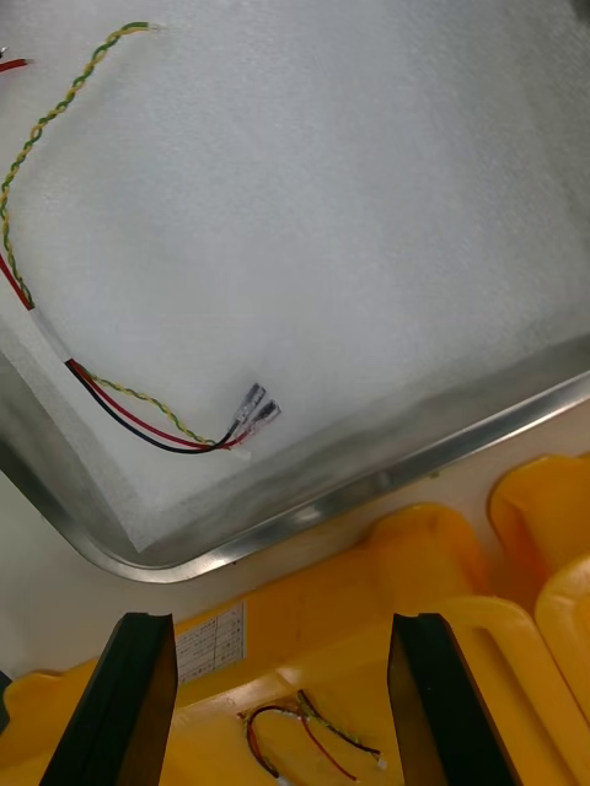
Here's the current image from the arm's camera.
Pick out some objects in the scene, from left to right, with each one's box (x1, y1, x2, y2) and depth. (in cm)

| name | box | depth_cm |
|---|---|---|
| white foam sheet | [0, 0, 590, 548] | 17.4 |
| metal tray | [0, 338, 590, 583] | 19.4 |
| wire harness | [0, 22, 281, 454] | 20.5 |
| yellow plastic bin | [0, 505, 590, 786] | 19.3 |
| wire harness | [238, 690, 385, 786] | 28.4 |
| yellow plastic bin | [488, 456, 590, 598] | 20.4 |

